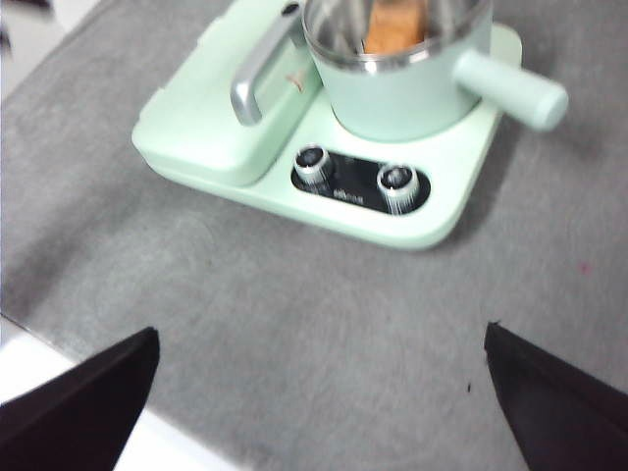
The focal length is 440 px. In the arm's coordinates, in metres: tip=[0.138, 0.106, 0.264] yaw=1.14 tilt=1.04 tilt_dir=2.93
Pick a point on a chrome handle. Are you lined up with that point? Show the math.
Chrome handle: at (287, 26)
Going straight down, the gripper lands: below the picture
Gap right in the picture ≈ -0.073 m
Gap up in the picture ≈ 0.366 m
Picture right, in the arm's axes = (cos(yaw), sin(yaw)) = (cos(1.14), sin(1.14)) = (0.418, 0.909)
Picture up, in the arm's axes = (-sin(yaw), cos(yaw)) = (-0.909, 0.418)
Move = gap right × picture right + gap up × picture up = -0.073 × (0.418, 0.909) + 0.366 × (-0.909, 0.418) = (-0.363, 0.087) m
New position = tip + move = (0.138, 0.106) + (-0.363, 0.087) = (-0.225, 0.193) m
Length of the move = √((-0.363)² + 0.087²) = 0.373 m
Lined up (within 0.02 m)? 0.373 ≥ 0.02, so no
